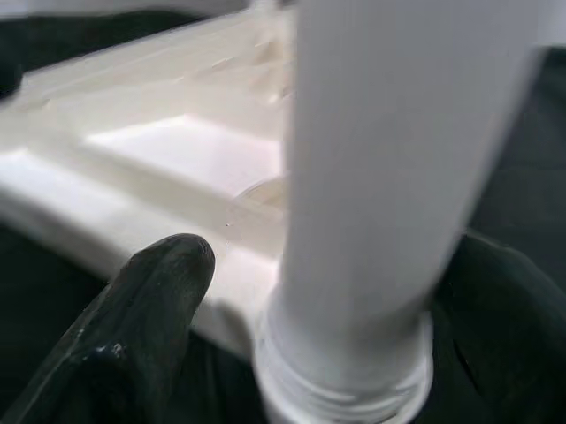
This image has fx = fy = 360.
A string stretched from pixel (478, 254) to pixel (169, 312) would measure 61mm.
The distance from the camera to pixel (478, 254) comes out to 71mm.
The vector from pixel (152, 327) to pixel (371, 256) has a length of 42mm.
